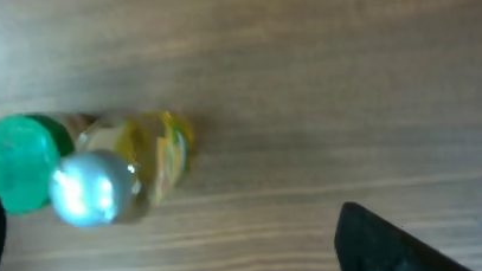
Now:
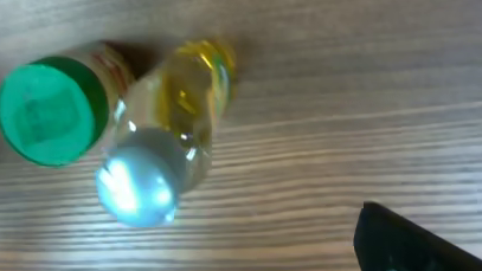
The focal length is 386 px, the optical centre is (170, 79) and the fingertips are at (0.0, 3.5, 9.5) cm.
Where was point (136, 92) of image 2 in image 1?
[100, 130]
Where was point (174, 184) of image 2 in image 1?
[116, 186]
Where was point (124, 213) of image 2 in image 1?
[72, 214]
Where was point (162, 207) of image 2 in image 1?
[104, 206]
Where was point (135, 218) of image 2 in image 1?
[80, 217]
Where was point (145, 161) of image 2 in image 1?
[95, 164]
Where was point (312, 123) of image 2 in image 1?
[262, 196]
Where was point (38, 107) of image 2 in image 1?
[12, 154]
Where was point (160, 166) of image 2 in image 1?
[107, 170]
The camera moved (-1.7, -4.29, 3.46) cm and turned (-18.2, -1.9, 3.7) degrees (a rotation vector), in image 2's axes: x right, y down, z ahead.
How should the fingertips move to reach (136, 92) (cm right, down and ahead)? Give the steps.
Match in image 1: (100, 130)
Lens distortion: small
With the camera's turn undone = (100, 130) rotated by (18.2, 1.9, -3.7) degrees = (112, 10)
Shift in y = 10 - 92 = -82 px
Pixels from centre = 10 - 79 = -69 px
Depth = (focal length * move down - pixels from centre * move ahead) / shift = (386 * (-4.29) - (-69) * 3.46) / (-82) = (-1655.94 - (-238.74)) / (-82) = -1417.2 / (-82) = 17.3 cm
Right of the camera = (x - centre x) * depth / focal length = (136 - 170) * 17.3 / 386 = -1.5 cm
Down from the camera = (y - centre y) * depth / focal length = (92 - 79) * 17.3 / 386 = 0.6 cm
Offset = (right, down, depth) - fingertips = (-1.5, 0.6, 17.3) - (0.0, 3.5, 9.5) = (-1.5, -2.9, 7.8) cm
Would the fingertips close on that exact spot? no
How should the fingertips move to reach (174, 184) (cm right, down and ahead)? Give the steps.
Match in image 1: (116, 186)
Lens distortion: small
With the camera's turn undone = (116, 186) rotated by (18.2, 1.9, -3.7) degrees = (134, 63)
Shift in y = 63 - 184 = -121 px
Pixels from centre = 63 - 79 = -16 px
Depth = (focal length * move down - pixels from centre * move ahead) / shift = (386 * (-4.29) - (-16) * 3.46) / (-121) = (-1655.94 - (-55.36)) / (-121) = -1600.58 / (-121) = 13.2 cm
Right of the camera = (x - centre x) * depth / focal length = (174 - 170) * 13.2 / 386 = 0.1 cm
Down from the camera = (y - centre y) * depth / focal length = (184 - 79) * 13.2 / 386 = 3.6 cm
Offset = (right, down, depth) - fingertips = (0.1, 3.6, 13.2) - (0.0, 3.5, 9.5) = (0.1, 0.1, 3.7) cm
Would the fingertips close on that exact spot? no
